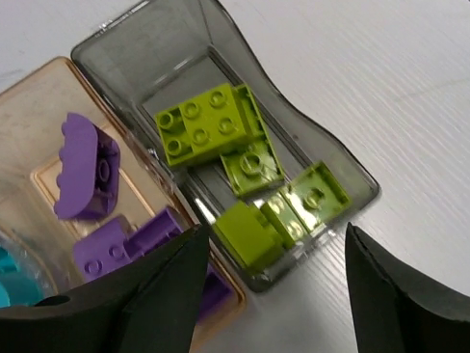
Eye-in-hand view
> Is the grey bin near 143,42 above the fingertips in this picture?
yes
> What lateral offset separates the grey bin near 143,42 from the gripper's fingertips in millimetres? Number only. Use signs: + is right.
-82
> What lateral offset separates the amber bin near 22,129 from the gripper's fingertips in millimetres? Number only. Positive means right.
-147
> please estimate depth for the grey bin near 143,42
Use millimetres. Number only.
220
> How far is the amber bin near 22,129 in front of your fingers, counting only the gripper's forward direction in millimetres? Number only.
78
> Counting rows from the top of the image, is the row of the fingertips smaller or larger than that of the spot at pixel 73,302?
smaller
